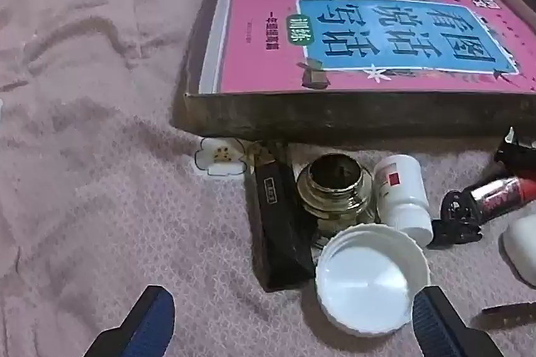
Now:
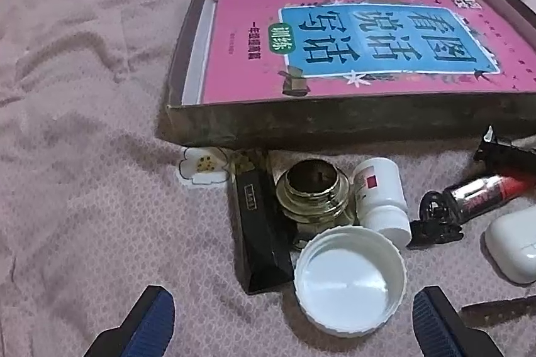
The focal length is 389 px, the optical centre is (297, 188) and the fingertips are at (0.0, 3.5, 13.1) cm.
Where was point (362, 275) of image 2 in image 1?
[384, 275]
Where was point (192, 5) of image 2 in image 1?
out of view
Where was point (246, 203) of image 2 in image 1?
[266, 197]
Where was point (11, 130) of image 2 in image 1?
[17, 115]
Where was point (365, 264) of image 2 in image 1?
[387, 264]
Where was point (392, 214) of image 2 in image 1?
[414, 213]
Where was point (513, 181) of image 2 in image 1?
[531, 184]
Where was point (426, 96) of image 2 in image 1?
[446, 94]
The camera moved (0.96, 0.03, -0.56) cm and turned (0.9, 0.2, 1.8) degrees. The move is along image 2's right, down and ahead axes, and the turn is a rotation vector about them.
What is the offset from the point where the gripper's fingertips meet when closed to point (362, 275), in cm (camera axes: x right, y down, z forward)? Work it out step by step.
Match in image 1: (384, 275)
Lens distortion: small
Corrected for the turn = (384, 275) rotated by (-0.9, -0.2, -1.8) degrees = (386, 279)
Disparity in x = 386 - 362 = 24 px
Pixels from centre = 386 - 297 = 89 px
Depth = (focal length * move right - pixels from centre * move ahead) / disparity = (389 * 0.96 - 89 * (-0.56)) / 24 = (373.44 - (-49.84)) / 24 = 423.28 / 24 = 17.6 cm
Right of the camera ≈ 3.0 cm
Down from the camera ≈ 4.1 cm
Offset = (right, down, depth) - fingertips = (3.0, 4.1, 17.6) - (0.0, 3.5, 13.1) = (3.0, 0.6, 4.5) cm
Would closing now pinch that exact spot? no
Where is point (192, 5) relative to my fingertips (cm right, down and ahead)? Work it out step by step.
Match in image 1: out of view, so can't triangulate
Estimated depth ≈ 28.5 cm
Right of the camera ≈ -8.5 cm
Down from the camera ≈ -15.0 cm
Offset = (right, down, depth) - fingertips = (-8.5, -15.0, 28.5) - (0.0, 3.5, 13.1) = (-8.5, -18.5, 15.4) cm
Would closing now pinch that exact spot? no
